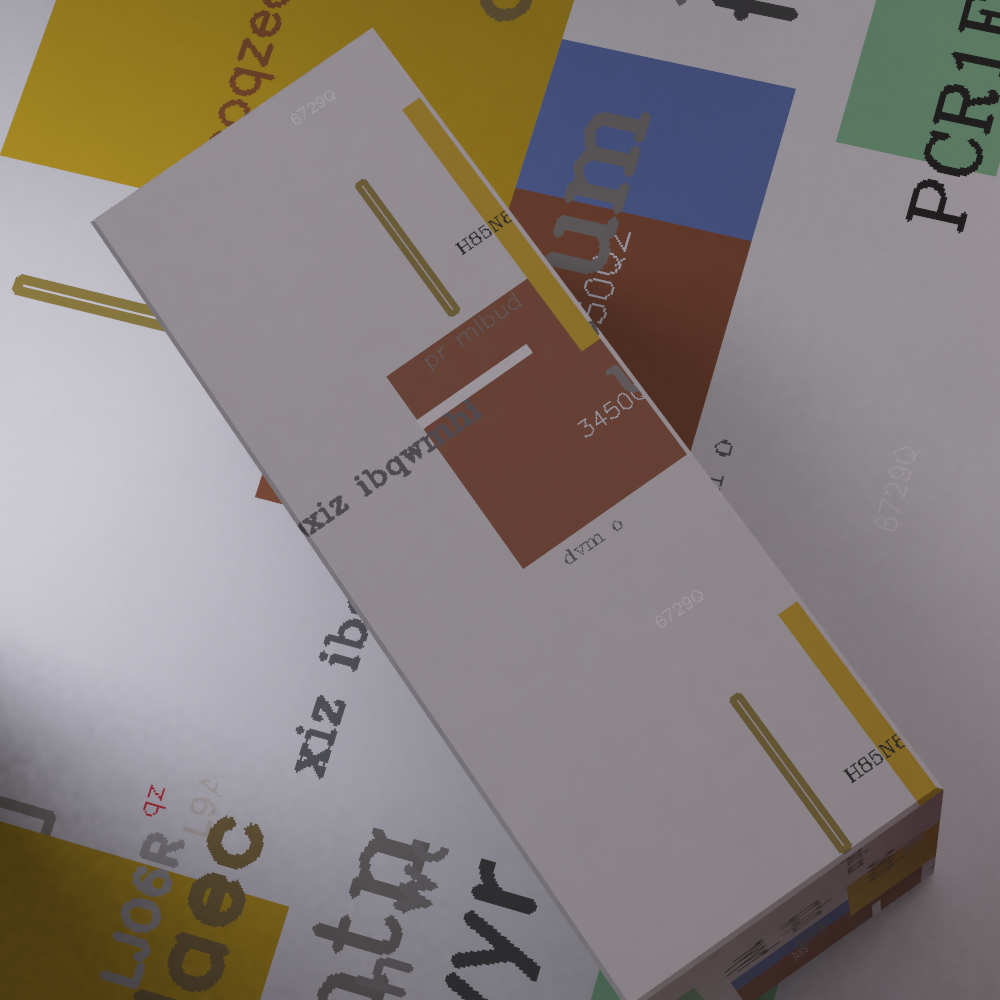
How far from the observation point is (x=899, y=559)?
519 millimetres

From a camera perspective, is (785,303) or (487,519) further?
(785,303)

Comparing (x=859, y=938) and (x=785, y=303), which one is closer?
(x=859, y=938)

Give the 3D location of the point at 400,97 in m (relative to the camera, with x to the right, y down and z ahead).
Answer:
(-0.017, -0.070, 0.449)

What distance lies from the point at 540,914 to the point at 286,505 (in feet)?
0.40

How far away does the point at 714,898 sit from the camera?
404 millimetres

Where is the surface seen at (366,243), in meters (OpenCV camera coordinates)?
(-0.023, -0.044, 0.442)

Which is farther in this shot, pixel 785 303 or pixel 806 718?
pixel 785 303

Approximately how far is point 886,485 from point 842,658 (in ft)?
0.39

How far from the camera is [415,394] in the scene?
0.43m

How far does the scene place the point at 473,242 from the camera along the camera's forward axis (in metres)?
0.44

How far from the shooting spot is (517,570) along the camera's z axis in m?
0.42

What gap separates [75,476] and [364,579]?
0.470 ft

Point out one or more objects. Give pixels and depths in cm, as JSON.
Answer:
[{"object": "box", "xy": [529, 539], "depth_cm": 42.4}]

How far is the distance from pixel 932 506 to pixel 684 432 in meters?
0.05

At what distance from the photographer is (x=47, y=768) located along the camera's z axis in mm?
534

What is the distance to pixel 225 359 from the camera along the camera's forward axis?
440mm

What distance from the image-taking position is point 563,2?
0.56 m
